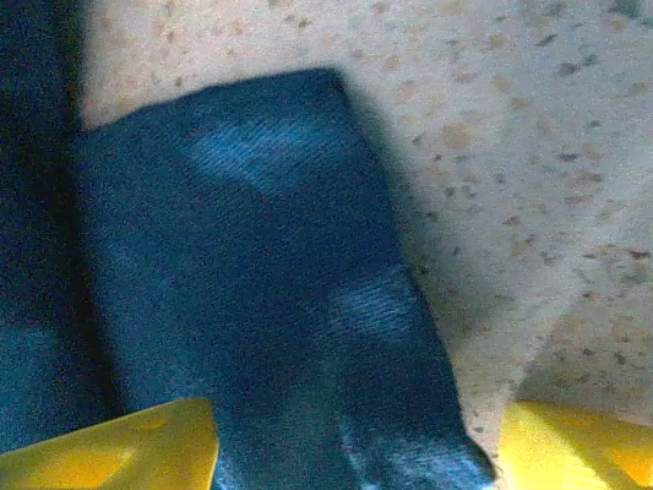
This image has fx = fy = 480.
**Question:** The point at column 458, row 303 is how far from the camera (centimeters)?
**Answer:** 8.2 cm

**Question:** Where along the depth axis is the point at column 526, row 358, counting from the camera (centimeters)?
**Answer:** 8.1 cm

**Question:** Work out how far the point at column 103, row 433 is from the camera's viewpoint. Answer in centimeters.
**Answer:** 7.8 cm

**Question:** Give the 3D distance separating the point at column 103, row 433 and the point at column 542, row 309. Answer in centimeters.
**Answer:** 7.3 cm

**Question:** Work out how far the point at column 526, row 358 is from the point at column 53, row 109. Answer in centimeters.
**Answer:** 10.0 cm

